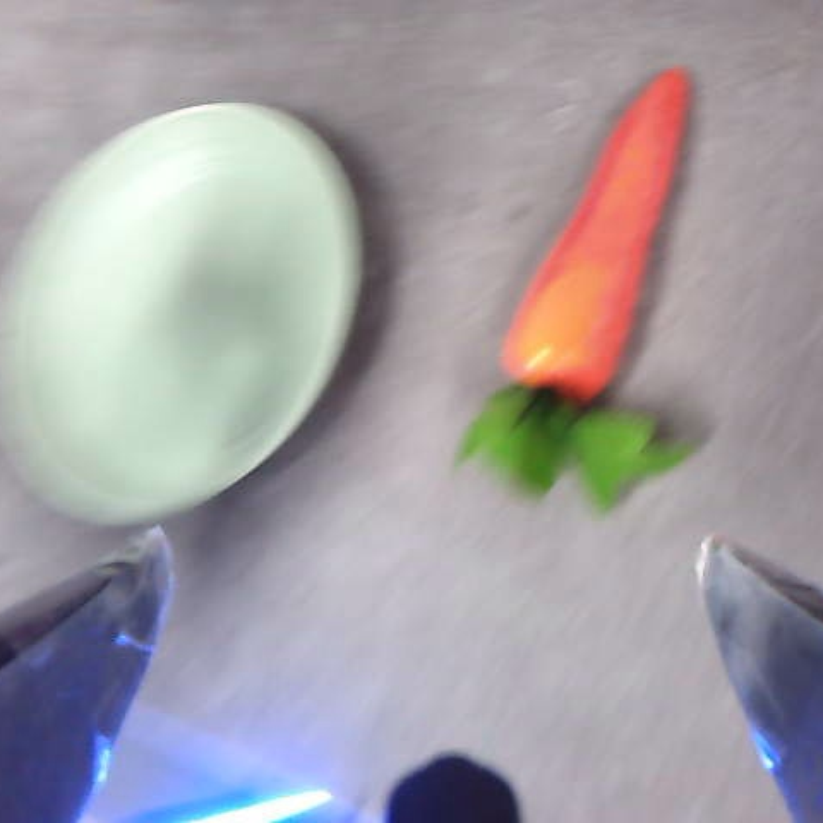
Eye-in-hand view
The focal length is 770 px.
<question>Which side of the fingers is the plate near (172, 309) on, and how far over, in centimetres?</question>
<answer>13.6 centimetres left</answer>
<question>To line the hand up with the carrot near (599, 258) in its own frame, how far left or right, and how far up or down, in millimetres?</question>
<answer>60 millimetres right; 20 millimetres up</answer>
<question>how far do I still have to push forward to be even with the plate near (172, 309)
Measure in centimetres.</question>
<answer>27.0 centimetres</answer>
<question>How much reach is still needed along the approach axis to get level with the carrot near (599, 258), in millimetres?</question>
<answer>178 millimetres</answer>
